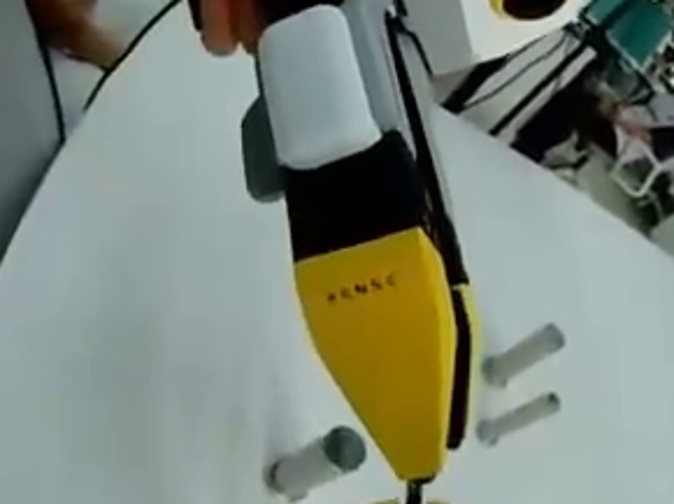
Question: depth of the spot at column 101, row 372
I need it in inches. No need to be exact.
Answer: approximately 9 inches

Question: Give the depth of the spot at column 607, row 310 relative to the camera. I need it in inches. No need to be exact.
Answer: approximately 20 inches

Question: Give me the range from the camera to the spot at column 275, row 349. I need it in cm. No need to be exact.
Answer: approximately 27 centimetres

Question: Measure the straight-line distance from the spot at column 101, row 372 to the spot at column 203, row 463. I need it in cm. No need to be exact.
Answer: approximately 7 centimetres

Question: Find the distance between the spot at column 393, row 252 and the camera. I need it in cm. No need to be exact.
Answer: approximately 10 centimetres

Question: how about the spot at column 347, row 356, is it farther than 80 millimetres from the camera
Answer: yep

